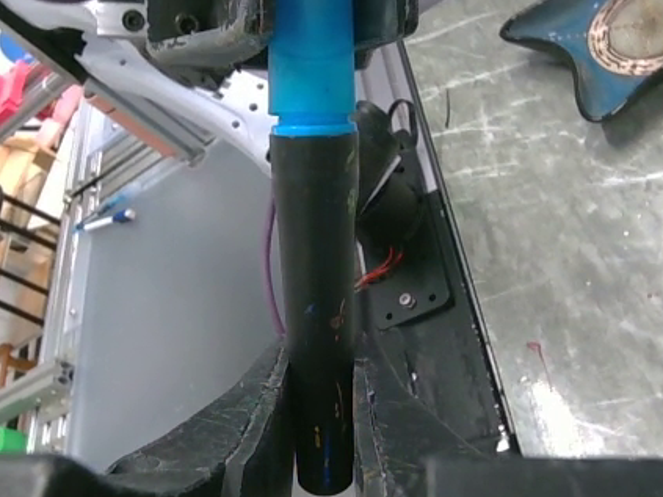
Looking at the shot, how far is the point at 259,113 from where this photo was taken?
44.8cm

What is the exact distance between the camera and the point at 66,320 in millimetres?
817

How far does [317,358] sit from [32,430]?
2.526 ft

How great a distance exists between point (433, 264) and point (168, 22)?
1.240 ft

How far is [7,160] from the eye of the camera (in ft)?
7.611

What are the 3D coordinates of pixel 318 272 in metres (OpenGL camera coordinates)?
(-0.002, -0.004, -0.112)

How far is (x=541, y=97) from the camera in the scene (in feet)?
1.737

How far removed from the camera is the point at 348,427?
0.418ft

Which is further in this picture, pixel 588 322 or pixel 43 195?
pixel 43 195

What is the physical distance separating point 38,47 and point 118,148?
1.619 feet

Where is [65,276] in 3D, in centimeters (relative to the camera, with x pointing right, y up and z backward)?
(-37.7, -4.1, -87.8)

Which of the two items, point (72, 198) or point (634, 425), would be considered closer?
point (634, 425)

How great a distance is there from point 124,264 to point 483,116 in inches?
19.47

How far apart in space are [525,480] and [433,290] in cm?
46.8

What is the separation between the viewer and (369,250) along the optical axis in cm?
53.8

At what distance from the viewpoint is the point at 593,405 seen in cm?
39.2

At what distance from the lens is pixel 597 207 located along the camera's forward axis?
17.86 inches

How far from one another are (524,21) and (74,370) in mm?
639

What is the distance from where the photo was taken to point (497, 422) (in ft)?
1.387

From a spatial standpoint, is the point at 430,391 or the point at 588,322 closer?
the point at 588,322

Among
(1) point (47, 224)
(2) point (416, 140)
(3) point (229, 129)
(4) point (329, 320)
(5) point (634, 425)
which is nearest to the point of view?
(4) point (329, 320)

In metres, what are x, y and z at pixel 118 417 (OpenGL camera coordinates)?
(-0.233, -0.186, -0.672)

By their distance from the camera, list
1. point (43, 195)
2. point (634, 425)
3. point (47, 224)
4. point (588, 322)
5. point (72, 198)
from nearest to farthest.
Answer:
point (634, 425) → point (588, 322) → point (72, 198) → point (47, 224) → point (43, 195)
